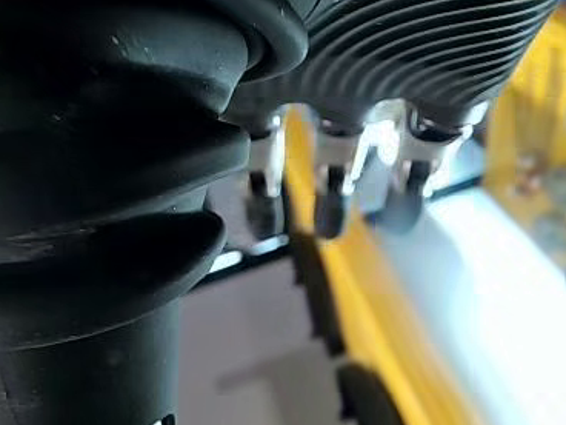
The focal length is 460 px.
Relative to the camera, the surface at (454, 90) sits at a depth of twelve centimetres.
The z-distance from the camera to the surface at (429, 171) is seventeen centimetres.
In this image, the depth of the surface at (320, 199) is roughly nineteen centimetres.
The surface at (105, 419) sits seven centimetres from the camera.
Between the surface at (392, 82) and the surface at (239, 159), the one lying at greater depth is the surface at (392, 82).
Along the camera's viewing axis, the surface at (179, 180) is six centimetres out.
